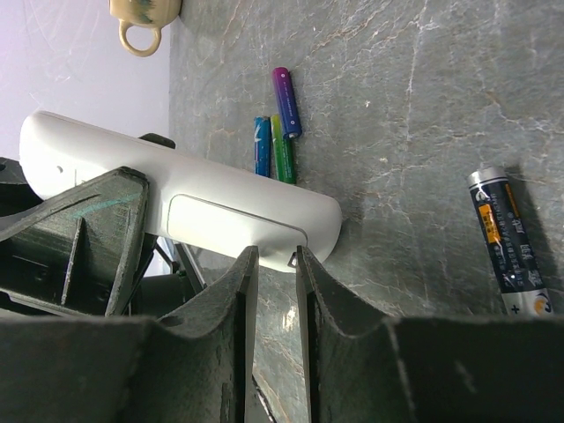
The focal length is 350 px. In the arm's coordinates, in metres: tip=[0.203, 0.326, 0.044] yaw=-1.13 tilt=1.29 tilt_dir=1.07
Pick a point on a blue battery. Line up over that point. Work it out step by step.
Blue battery: pixel (263, 138)
Spot straight below the gripper: (275, 254)
Offset right in the picture ≈ -0.071 m
Offset up in the picture ≈ 0.067 m
Picture right, in the arm's axes = (cos(yaw), sin(yaw)) = (cos(-1.13), sin(-1.13)) = (0.427, -0.904)
Picture up, in the arm's axes = (-sin(yaw), cos(yaw)) = (0.904, 0.427)
Move = offset right × picture right + offset up × picture up = -0.071 × (0.427, -0.904) + 0.067 × (0.904, 0.427) = (0.030, 0.093) m
New position = tip + move = (0.203, 0.326) + (0.030, 0.093) = (0.233, 0.419) m
Length of the move = √(0.030² + 0.093²) = 0.098 m
Lined up before moving (within 0.02 m)? 0.098 ≥ 0.02, so no
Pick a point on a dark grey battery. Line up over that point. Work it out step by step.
Dark grey battery: pixel (512, 255)
Spot straight below the gripper: (275, 254)
Offset right in the picture ≈ 0.084 m
Offset up in the picture ≈ 0.006 m
Picture right, in the arm's axes = (cos(yaw), sin(yaw)) = (cos(-1.13), sin(-1.13)) = (0.427, -0.904)
Picture up, in the arm's axes = (-sin(yaw), cos(yaw)) = (0.904, 0.427)
Move = offset right × picture right + offset up × picture up = 0.084 × (0.427, -0.904) + 0.006 × (0.904, 0.427) = (0.041, -0.073) m
New position = tip + move = (0.203, 0.326) + (0.041, -0.073) = (0.244, 0.253) m
Length of the move = √(0.041² + (-0.073)²) = 0.084 m
Lined up before moving (within 0.02 m)? 0.084 ≥ 0.02, so no
